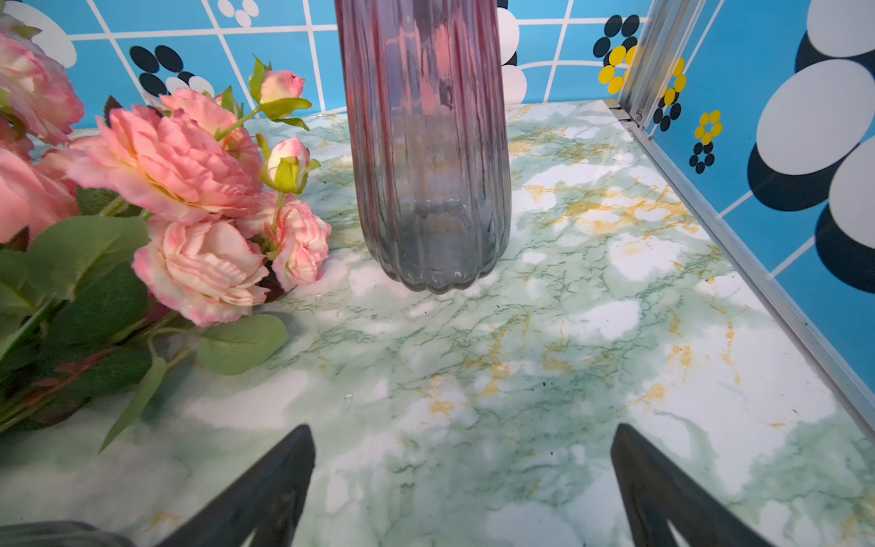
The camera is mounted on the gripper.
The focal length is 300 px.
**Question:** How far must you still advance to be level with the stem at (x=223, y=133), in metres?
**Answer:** 0.113 m ahead.

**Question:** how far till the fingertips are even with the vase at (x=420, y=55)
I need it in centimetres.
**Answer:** Something like 8.3 cm.

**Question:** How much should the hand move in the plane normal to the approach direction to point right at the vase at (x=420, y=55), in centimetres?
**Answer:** It's 1.5 cm left and 10.4 cm up in the gripper's frame.

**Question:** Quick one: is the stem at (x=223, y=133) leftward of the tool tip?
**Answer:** Yes.

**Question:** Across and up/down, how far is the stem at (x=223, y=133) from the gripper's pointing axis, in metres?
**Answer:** The alignment correction needed for the stem at (x=223, y=133) in gripper coordinates is 0.126 m left and 0.075 m up.

